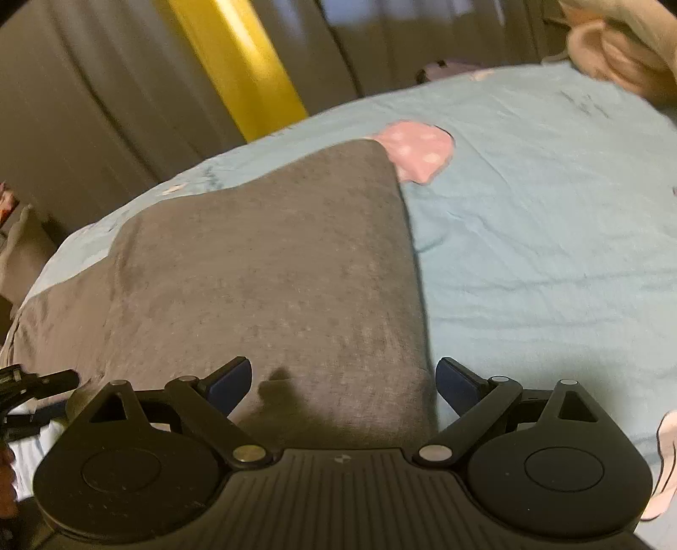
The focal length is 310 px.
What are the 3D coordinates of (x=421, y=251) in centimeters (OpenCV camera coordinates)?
(5.6, -2.6, 22.5)

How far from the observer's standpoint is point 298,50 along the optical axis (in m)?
0.813

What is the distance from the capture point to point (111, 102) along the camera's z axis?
2.572 feet

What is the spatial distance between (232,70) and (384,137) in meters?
0.904

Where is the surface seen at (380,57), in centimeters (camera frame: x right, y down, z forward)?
(12.3, -82.3, 89.6)

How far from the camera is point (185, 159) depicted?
1060 mm

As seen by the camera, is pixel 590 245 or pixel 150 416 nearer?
pixel 150 416

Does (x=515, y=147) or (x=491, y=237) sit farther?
(x=515, y=147)

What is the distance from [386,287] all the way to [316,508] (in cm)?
15.0

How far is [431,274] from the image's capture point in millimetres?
212

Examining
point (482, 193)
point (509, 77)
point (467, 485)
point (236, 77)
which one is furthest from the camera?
point (236, 77)

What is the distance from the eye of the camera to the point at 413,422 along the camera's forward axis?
0.125 metres

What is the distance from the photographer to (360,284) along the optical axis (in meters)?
0.189

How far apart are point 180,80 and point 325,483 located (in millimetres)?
1261

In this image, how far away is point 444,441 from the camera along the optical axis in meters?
0.060

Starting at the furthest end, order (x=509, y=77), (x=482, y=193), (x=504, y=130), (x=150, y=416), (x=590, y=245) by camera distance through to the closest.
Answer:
(x=509, y=77) → (x=504, y=130) → (x=482, y=193) → (x=590, y=245) → (x=150, y=416)

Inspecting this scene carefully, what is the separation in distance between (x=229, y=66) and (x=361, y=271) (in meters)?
1.092

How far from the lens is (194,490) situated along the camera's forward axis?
43 mm

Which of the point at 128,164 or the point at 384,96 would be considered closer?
the point at 384,96

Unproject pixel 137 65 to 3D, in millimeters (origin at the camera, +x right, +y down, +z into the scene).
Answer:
(-751, -802, 724)

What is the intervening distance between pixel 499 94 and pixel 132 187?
54.32 inches

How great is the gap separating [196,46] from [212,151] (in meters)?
0.440

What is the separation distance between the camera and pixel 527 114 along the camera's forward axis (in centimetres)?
28.8
